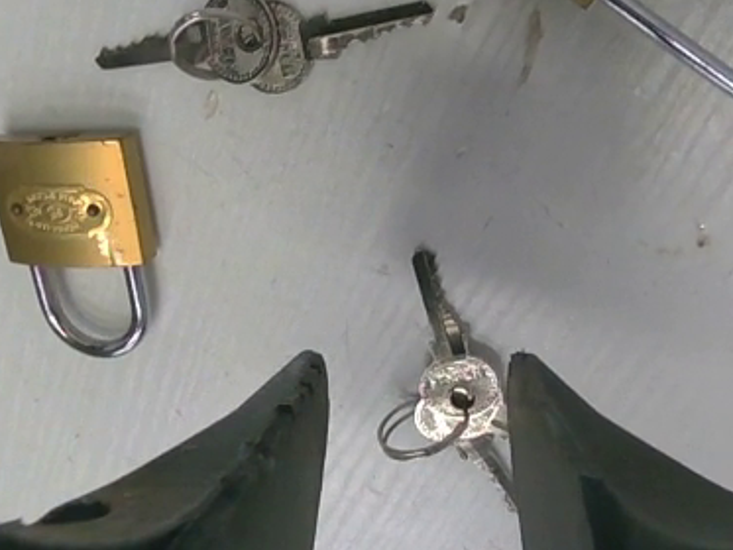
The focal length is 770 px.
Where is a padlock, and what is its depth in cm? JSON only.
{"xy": [71, 193], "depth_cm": 17.6}
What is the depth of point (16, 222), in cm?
18.2
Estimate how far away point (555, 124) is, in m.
0.165
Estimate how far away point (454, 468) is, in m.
0.203
